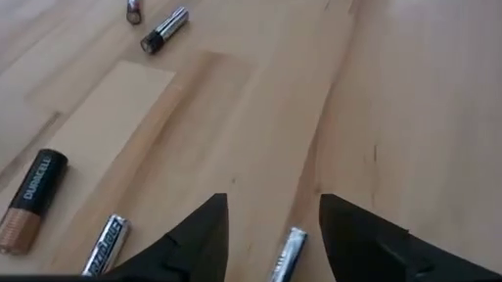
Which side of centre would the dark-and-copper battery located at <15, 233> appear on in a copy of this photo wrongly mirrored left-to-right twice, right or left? left
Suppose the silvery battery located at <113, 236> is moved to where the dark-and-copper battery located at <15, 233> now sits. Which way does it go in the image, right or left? left
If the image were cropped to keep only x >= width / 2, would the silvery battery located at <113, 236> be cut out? yes
